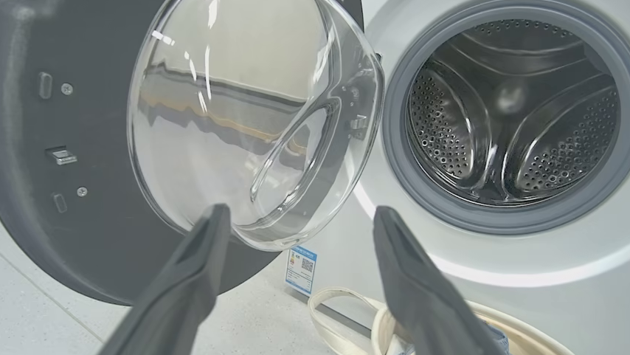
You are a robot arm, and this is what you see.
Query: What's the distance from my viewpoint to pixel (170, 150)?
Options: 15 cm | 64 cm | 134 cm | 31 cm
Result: 31 cm
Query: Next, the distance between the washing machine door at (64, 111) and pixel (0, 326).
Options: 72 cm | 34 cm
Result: 72 cm
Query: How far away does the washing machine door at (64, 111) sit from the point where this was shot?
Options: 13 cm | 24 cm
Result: 24 cm
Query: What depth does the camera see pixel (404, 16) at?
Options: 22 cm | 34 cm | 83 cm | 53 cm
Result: 53 cm
